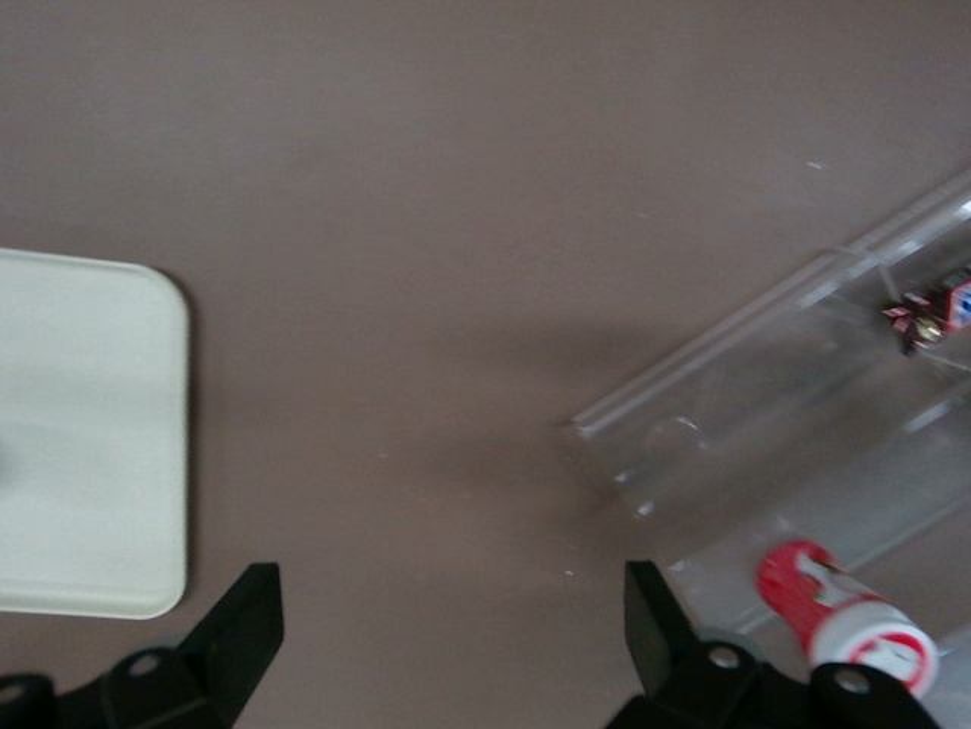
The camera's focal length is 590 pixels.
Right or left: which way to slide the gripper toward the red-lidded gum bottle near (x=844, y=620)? Right
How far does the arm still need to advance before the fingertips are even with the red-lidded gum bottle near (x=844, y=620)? 0.130 metres
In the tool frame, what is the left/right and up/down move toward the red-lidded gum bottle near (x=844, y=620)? Right 0.188 metres, down 0.094 metres
